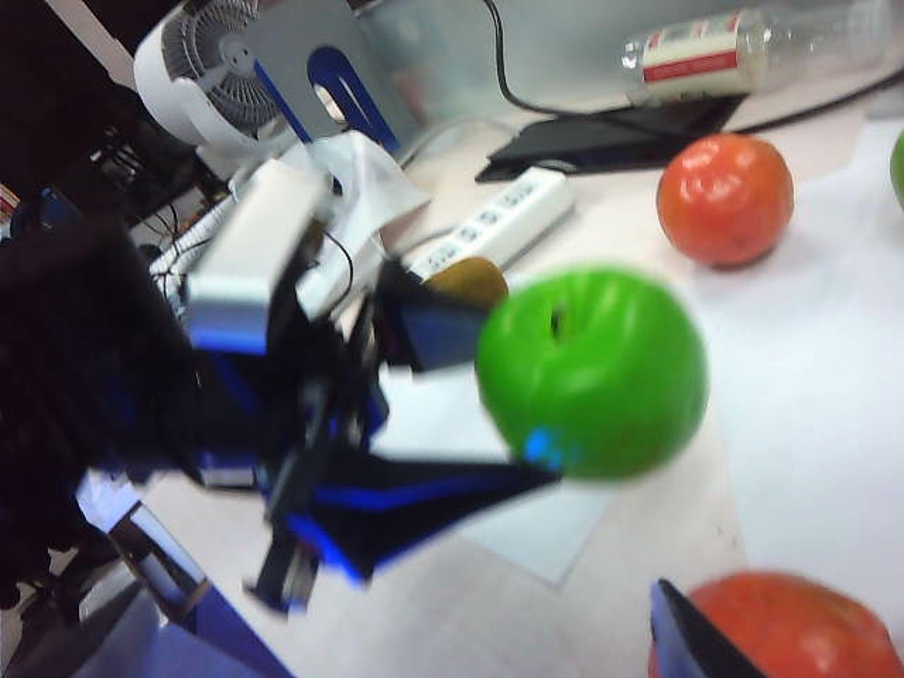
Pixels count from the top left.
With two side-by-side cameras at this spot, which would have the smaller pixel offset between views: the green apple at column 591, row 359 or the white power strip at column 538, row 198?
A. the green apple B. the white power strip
B.

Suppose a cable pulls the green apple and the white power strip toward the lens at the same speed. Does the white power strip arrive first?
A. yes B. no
B.

